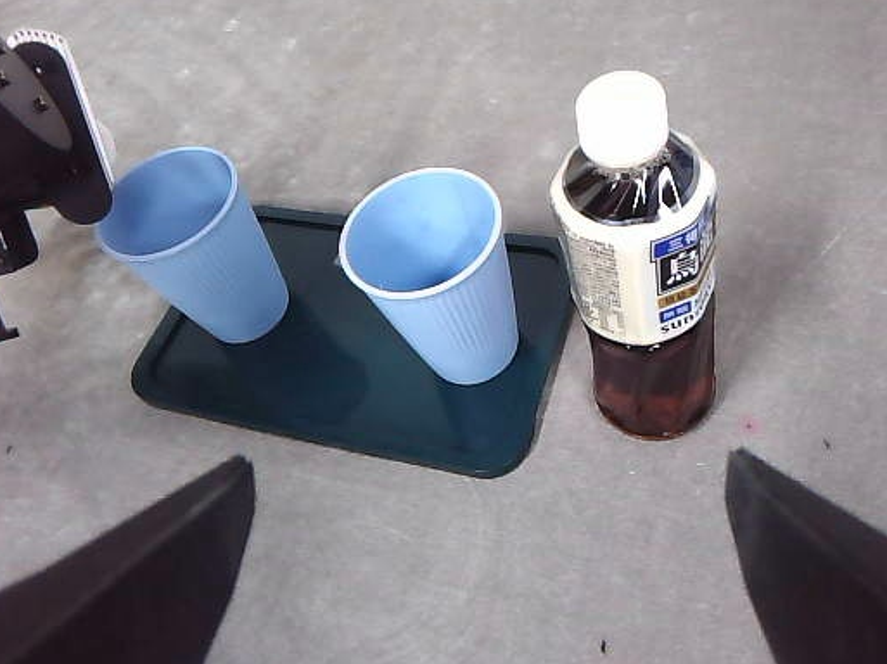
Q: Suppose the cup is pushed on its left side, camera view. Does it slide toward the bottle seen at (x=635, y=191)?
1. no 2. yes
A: 2
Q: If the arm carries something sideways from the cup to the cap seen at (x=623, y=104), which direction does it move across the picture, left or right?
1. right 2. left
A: 1
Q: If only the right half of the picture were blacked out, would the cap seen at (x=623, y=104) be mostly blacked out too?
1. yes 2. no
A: 1
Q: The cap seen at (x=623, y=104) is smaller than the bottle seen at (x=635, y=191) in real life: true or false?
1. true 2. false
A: 1
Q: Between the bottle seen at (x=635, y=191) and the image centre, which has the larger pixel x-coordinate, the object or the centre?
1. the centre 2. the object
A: 2
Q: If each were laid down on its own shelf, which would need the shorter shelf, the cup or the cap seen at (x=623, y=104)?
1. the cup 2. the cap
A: 2
